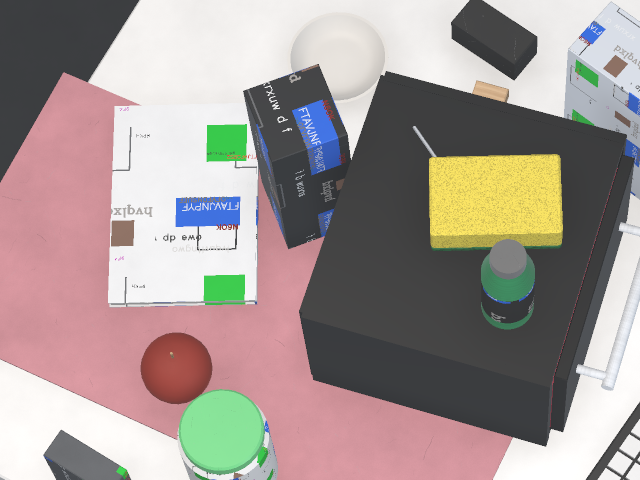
Depth reading at the book at 183,206? No need to be exact. -> About 2.4 meters.
Q: distance between the box at 299,151 and the book at 183,206? No need to be exact. -> About 0.2 meters.
Work out how far the sponge at 495,201 is from the camera's viewpoint. No need to be exact. -> About 2.2 meters.
So is the bottle at 507,285 further from the camera than 1 meter, would you say? Return a boolean. -> True
What is the depth value of the box at 299,151? No need to be exact. -> About 2.2 meters.
